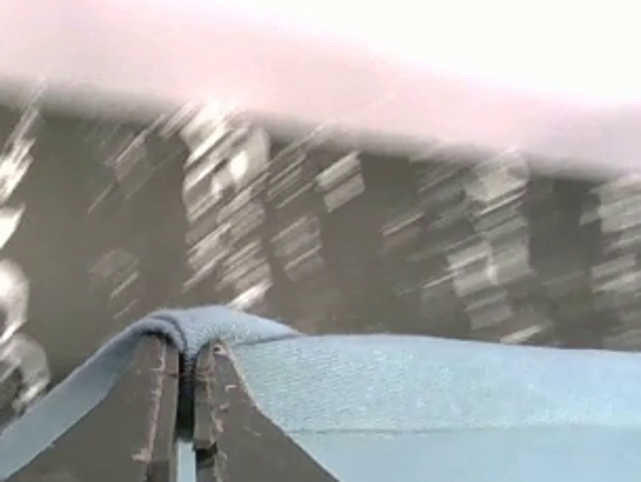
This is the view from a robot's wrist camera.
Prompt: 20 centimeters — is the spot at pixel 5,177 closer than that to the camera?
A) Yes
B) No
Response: B

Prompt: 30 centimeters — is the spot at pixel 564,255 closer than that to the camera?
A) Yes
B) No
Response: B

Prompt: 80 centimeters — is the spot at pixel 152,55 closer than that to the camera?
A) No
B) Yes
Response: B

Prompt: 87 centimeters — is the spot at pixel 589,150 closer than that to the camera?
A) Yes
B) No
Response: A

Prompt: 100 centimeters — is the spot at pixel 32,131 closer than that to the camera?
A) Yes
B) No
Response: A

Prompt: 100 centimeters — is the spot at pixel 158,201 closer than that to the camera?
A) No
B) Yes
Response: B

